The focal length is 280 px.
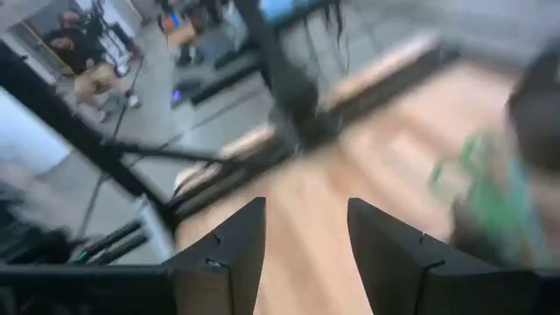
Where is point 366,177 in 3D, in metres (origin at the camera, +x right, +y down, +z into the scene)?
(0.151, 0.032, 0.506)

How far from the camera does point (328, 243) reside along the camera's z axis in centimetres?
44.3

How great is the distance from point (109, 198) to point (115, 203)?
149 millimetres

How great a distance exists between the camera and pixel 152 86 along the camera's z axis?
4414mm

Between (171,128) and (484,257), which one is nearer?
(484,257)

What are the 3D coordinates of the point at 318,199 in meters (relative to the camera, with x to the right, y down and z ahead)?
(0.066, 0.073, 0.512)

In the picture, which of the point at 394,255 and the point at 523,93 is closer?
the point at 394,255

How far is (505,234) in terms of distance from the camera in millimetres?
279

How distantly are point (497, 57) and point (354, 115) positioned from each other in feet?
1.005

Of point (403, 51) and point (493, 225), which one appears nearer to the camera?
point (493, 225)

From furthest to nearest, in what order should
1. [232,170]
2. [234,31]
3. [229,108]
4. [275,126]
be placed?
[229,108] → [234,31] → [275,126] → [232,170]

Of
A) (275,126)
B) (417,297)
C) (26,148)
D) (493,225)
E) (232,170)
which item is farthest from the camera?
(26,148)

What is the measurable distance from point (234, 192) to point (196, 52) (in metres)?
0.883

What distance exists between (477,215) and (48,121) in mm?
592

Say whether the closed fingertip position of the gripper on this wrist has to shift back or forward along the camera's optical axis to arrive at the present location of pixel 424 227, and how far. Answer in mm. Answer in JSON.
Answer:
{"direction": "forward", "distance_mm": 291}

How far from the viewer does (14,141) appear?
10.960 feet

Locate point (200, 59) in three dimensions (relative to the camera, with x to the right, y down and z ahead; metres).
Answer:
(-0.344, -0.429, 1.212)

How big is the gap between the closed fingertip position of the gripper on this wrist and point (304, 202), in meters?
0.419

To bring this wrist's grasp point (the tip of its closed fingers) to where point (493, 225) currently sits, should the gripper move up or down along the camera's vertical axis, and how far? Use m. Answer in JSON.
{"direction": "down", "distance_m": 0.048}

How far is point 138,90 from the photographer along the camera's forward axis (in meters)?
4.574

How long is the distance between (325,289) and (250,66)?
0.790 m

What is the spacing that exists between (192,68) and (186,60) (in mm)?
119

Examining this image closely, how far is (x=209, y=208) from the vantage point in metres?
0.615

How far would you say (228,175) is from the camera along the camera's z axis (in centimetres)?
64.8

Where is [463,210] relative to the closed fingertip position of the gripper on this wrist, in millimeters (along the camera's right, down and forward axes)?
(182, 36, 190)

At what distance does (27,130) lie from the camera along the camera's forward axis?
11.283ft

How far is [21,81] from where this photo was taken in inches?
15.76
